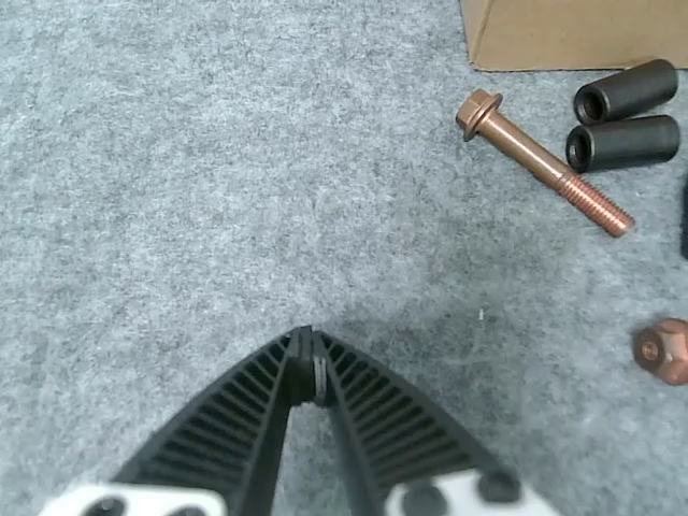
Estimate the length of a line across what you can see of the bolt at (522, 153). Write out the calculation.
Actual span ≈ 6.7 cm
Edge pixels: (466, 101), (599, 226)
Apparent span = sqrt((599 - 466)^2 + (226 - 101)^2) = 183 px
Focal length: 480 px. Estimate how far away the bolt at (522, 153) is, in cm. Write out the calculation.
Distance = focal length * actual span / apparent span = 480 * 6.7 / 183 = 17.6 cm
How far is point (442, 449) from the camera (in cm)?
8.5
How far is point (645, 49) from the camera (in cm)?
19.3
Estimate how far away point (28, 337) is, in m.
0.16
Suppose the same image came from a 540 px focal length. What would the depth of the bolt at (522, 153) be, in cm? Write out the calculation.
Distance = focal length * actual span / apparent span = 540 * 6.7 / 183 = 19.8 cm
